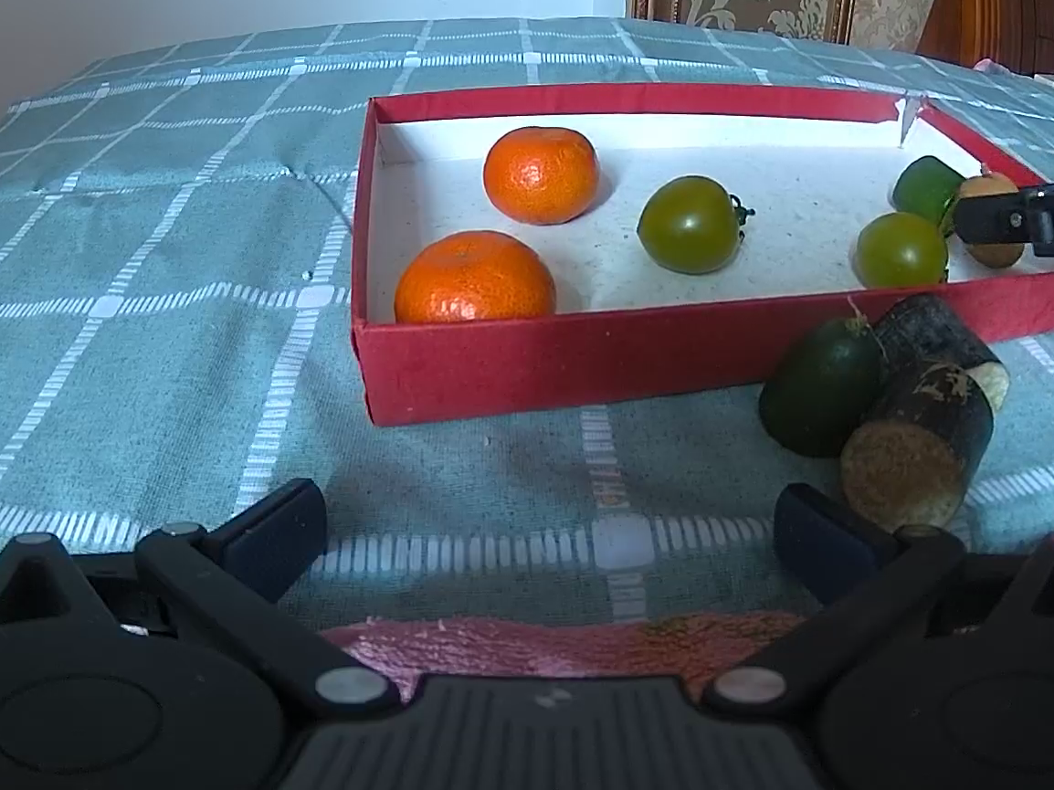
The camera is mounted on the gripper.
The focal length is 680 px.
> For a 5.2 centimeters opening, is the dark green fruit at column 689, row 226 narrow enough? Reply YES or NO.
YES
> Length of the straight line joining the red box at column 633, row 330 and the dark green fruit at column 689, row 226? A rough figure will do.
7 centimeters
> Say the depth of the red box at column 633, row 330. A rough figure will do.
17 centimeters
